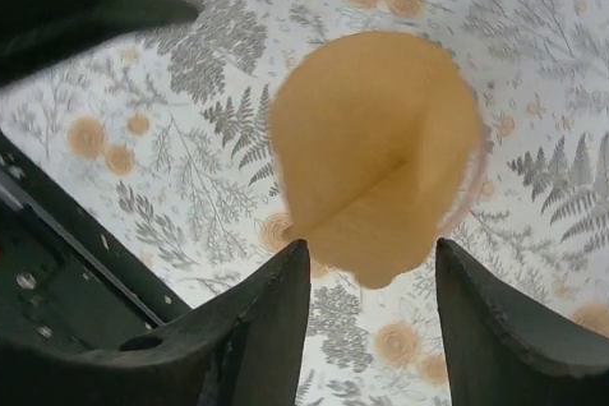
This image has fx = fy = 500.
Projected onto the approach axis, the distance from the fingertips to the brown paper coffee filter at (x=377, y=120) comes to 122 millimeters.
